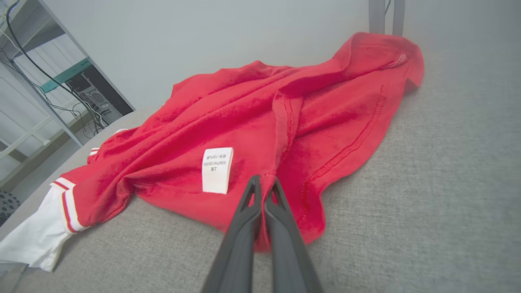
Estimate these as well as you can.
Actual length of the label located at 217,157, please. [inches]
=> approx. 1.4in
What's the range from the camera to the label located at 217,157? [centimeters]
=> approx. 16.2cm
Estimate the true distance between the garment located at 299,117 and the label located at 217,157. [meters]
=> approx. 0.083m
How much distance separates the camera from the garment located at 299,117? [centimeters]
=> approx. 18.5cm
